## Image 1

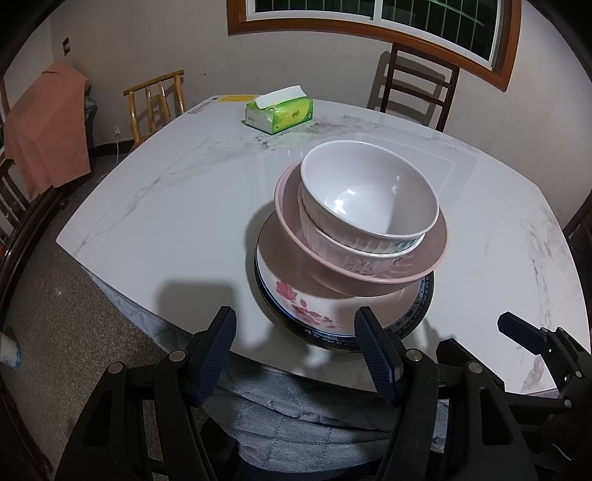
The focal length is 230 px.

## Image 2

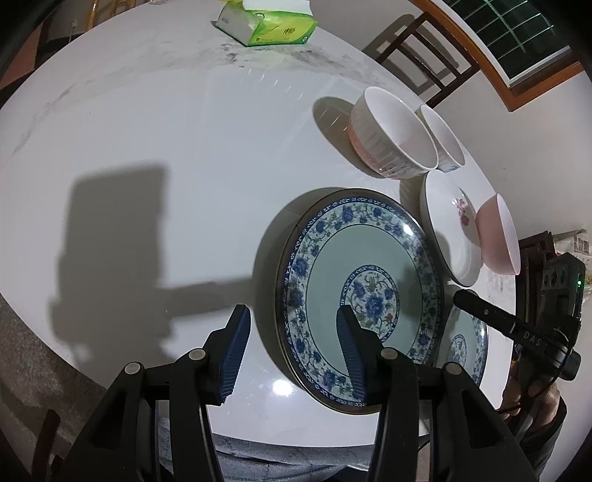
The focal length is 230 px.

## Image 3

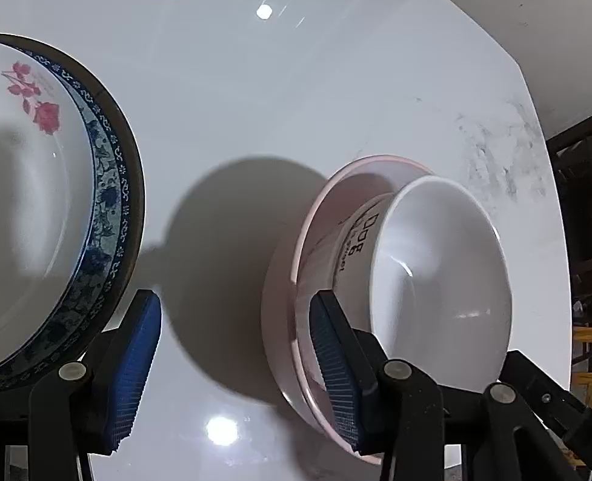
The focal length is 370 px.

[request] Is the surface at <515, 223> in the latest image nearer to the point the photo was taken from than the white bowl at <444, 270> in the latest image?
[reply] No.
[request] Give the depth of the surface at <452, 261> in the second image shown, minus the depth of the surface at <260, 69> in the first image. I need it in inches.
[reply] -26.4 inches.
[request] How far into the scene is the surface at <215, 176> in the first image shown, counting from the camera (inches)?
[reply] ~14.0 inches.
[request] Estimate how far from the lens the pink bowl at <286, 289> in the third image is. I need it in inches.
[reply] ~5.5 inches.
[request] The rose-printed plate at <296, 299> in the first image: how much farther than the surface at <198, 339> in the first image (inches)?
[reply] ~4.8 inches.
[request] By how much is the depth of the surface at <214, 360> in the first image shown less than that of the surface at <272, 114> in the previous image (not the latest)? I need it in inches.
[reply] 4.8 inches.
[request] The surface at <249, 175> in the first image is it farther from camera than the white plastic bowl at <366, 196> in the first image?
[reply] Yes.
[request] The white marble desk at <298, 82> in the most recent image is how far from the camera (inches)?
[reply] ~10.9 inches.
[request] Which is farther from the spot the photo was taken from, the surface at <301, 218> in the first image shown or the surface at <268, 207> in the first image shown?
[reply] The surface at <268, 207> in the first image shown.
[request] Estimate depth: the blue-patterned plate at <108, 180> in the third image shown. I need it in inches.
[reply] ~6.5 inches.
